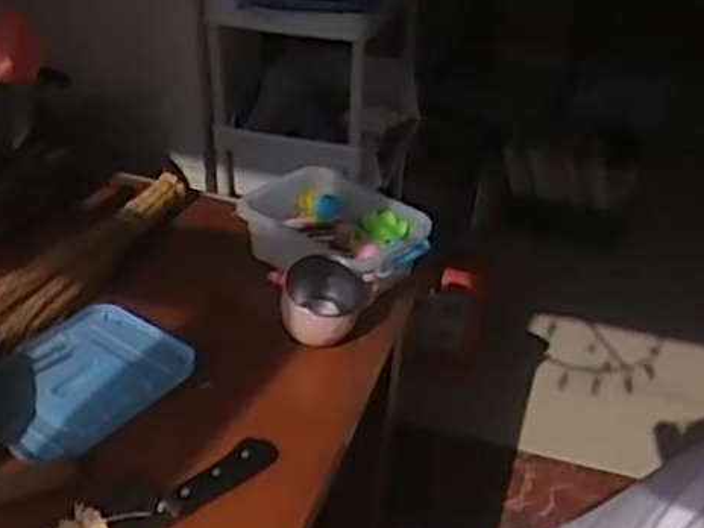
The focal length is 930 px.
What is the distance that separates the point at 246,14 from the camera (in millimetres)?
1195

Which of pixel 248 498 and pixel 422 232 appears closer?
pixel 248 498

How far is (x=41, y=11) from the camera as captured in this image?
3.998ft

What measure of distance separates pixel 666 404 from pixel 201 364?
51.42 inches

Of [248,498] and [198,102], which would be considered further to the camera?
[198,102]

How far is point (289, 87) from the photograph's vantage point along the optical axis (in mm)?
1556

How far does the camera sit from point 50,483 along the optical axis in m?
0.770

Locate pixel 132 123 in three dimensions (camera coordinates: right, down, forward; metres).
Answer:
(-0.322, -0.206, 1.364)

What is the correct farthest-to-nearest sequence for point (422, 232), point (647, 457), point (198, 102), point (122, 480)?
1. point (647, 457)
2. point (198, 102)
3. point (422, 232)
4. point (122, 480)

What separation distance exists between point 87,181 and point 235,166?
31.8cm

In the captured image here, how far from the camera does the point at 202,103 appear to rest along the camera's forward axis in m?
1.345

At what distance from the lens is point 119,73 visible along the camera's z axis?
1.293 metres

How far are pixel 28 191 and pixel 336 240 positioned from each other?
37.5 cm

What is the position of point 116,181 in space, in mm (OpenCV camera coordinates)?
(-305, -107, 1197)

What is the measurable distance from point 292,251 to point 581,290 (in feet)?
4.572

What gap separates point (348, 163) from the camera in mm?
1314

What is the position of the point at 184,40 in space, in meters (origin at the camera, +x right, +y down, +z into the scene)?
(-0.223, -0.297, 1.242)

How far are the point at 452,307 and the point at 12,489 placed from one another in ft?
4.108

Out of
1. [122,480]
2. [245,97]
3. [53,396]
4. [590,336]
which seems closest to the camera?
[122,480]

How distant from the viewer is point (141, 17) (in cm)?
121.1

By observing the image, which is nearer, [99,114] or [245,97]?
[99,114]

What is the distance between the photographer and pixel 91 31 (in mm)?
1242

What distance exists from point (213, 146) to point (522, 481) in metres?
0.889
